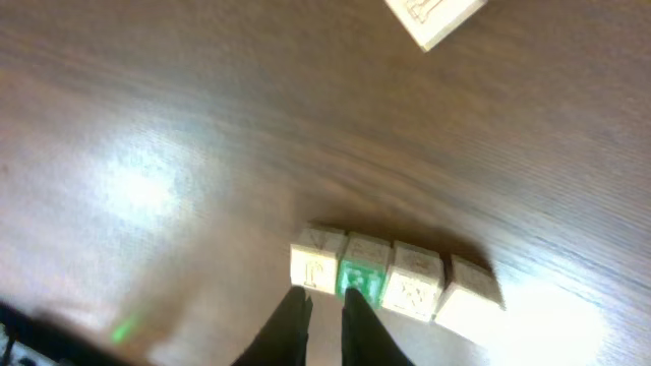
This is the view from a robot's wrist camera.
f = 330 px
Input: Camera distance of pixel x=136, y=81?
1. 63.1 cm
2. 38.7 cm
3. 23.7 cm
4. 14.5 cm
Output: 3
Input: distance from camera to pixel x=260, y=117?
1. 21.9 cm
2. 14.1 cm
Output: 1
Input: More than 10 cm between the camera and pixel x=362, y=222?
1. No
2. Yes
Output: 2
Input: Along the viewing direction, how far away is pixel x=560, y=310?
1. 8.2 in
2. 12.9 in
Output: 1
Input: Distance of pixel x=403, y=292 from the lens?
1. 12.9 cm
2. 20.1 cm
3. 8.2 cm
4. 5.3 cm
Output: 2
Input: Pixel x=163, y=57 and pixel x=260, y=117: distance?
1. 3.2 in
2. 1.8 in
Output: 1
